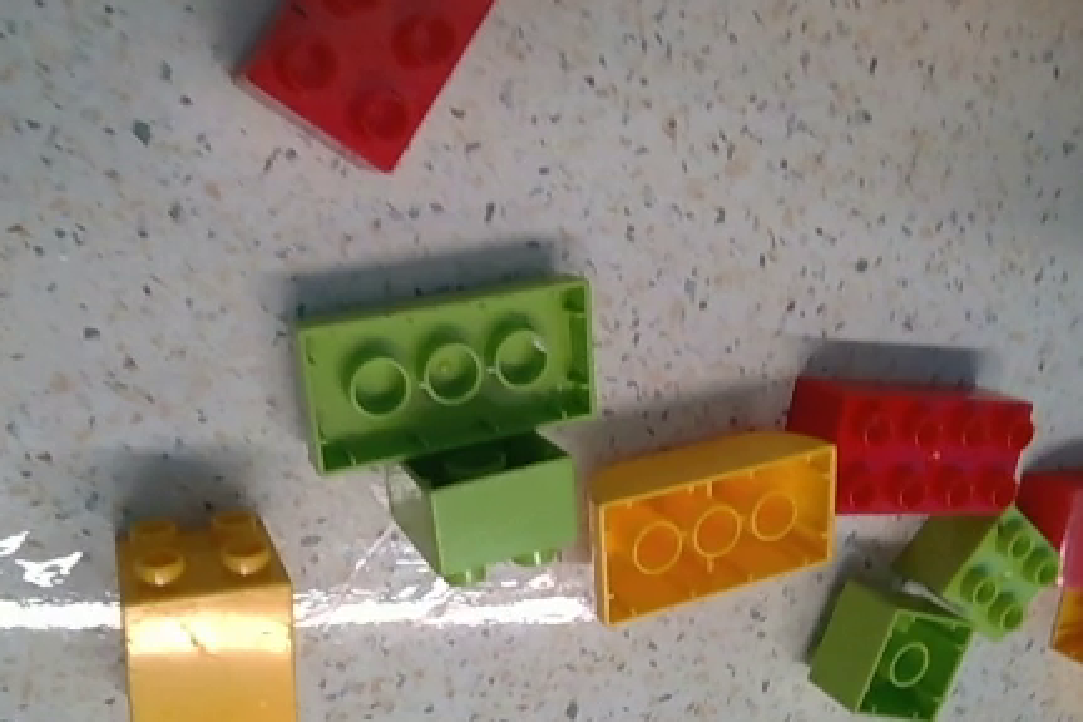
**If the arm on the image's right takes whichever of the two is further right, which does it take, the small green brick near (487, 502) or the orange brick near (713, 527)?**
the orange brick

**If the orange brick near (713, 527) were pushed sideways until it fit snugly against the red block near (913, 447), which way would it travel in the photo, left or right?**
right

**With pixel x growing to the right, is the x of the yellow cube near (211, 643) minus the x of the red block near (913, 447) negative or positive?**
negative

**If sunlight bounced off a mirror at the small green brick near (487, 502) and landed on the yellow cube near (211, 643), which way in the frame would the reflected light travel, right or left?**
left

